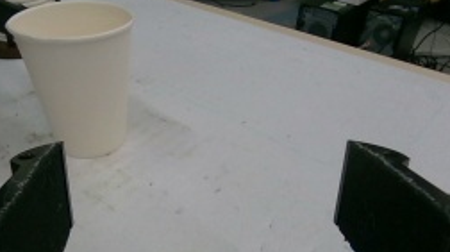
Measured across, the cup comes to 65 millimetres.
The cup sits 232 millimetres from the camera.
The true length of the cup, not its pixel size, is 105 millimetres.
